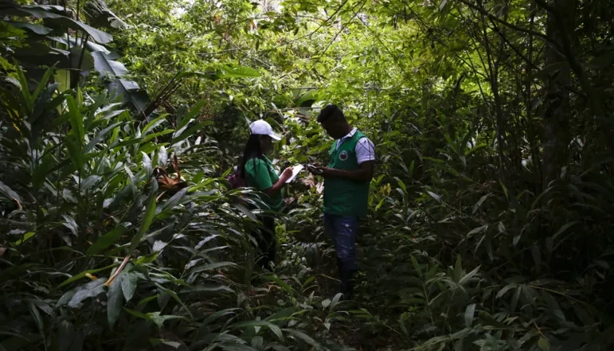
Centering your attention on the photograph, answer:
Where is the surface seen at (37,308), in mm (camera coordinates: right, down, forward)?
(-1135, 559, 2144)

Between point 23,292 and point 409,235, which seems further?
point 409,235

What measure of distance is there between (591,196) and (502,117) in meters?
1.04

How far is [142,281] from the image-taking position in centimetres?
242

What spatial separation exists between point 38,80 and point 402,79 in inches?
137

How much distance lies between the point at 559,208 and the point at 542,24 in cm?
174

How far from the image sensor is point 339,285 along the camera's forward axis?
14.8ft

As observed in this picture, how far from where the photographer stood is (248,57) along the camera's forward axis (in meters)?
6.49

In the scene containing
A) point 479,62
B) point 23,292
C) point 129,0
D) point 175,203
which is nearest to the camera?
point 23,292

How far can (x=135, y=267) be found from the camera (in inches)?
87.0

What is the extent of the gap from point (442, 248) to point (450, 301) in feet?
3.26

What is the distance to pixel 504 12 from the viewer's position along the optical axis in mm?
3208

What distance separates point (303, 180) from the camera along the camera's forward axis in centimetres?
623

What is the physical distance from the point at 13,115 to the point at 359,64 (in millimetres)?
4082

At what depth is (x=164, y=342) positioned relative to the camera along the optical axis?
2088 millimetres

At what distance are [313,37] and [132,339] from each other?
19.5 feet

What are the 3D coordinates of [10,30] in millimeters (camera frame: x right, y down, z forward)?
(-1576, -771, 2724)

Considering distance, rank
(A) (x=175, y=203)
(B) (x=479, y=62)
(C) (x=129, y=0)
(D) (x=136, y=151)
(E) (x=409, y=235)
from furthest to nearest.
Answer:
(C) (x=129, y=0) → (B) (x=479, y=62) → (E) (x=409, y=235) → (D) (x=136, y=151) → (A) (x=175, y=203)

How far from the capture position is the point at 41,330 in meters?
2.00

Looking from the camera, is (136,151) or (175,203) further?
(136,151)

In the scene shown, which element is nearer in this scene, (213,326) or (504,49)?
(213,326)

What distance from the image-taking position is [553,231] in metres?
2.94

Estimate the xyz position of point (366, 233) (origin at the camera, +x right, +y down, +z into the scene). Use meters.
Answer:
(0.61, 0.60, 5.21)
